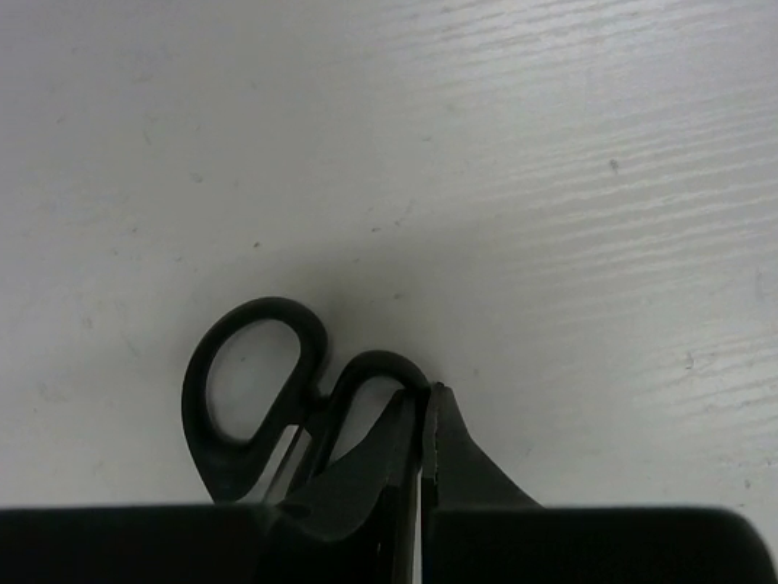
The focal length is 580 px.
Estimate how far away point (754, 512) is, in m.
0.16
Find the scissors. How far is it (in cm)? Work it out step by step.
Location: (232, 464)
Edge pixels: (221, 318), (330, 452)
Apparent span = sqrt((330 - 221)^2 + (452 - 318)^2) = 173 px
Physical span: about 4.4 cm
Distance = focal length * physical span / apparent span = 580 * 4.4 / 173 = 14.8 cm
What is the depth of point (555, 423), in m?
0.15
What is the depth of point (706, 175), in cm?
13.5
